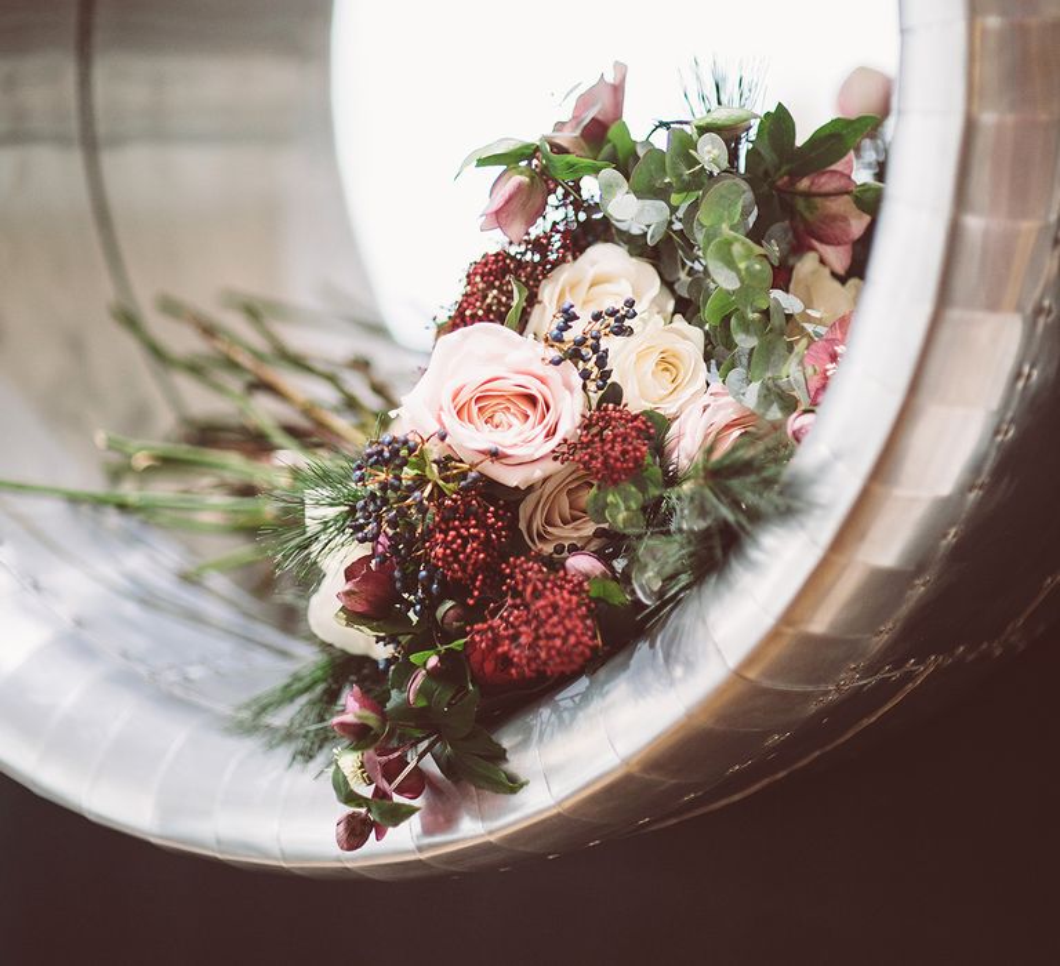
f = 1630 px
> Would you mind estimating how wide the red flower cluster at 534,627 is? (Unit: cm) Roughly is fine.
6 cm or so.
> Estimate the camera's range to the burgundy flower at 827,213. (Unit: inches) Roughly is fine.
29 in or so.
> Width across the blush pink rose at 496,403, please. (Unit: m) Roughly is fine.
Maybe 0.07 m.
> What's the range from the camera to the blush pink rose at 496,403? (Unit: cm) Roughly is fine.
Depth: 70 cm.
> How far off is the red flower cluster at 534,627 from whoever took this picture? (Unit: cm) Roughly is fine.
It's roughly 66 cm from the lens.
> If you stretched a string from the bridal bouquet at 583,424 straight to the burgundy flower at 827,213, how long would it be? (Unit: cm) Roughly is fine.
That's roughly 15 cm.
